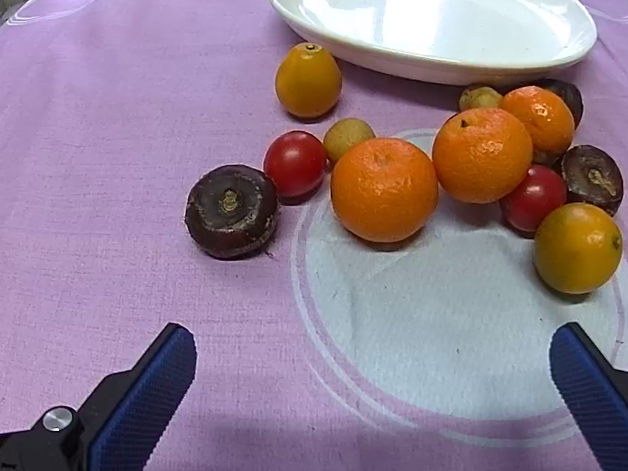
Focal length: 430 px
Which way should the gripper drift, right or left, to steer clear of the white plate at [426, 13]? Left
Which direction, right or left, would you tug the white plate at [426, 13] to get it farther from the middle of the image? Right
